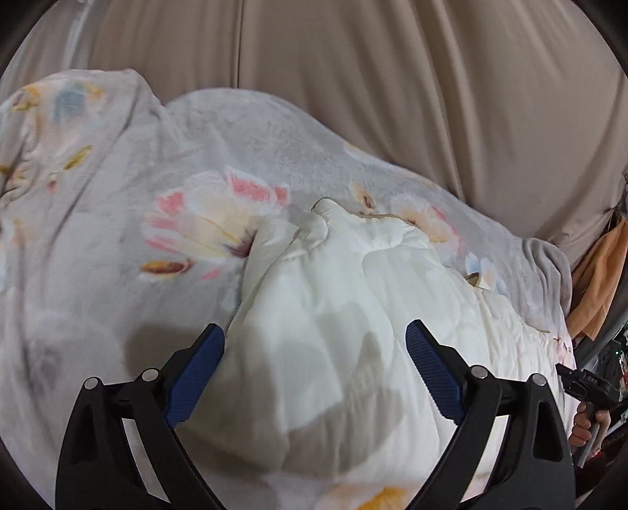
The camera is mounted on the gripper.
Guess how far the spot at pixel <410, 83> is from the lens. Measure in centimeters. Answer: 33.8 centimetres
Tell me if the floral blanket @ <117, 195> is nearer to the camera than 45 centimetres. Answer: yes
What's the depth to the spot at pixel <396, 201> (centimeters)? Answer: 39.9 centimetres
Quick one: depth of the spot at pixel <266, 52> (centimeters)? Answer: 33.4 centimetres
Depth reading at the spot at pixel <471, 140> (centimeters)? Answer: 39.8 centimetres
How far away does the spot at pixel <447, 211> sit from the point where this was shot (centimeters)? Answer: 44.5 centimetres
So how far away from us is the spot at pixel <184, 386> in this picture (centimeters)? Answer: 6.8 centimetres
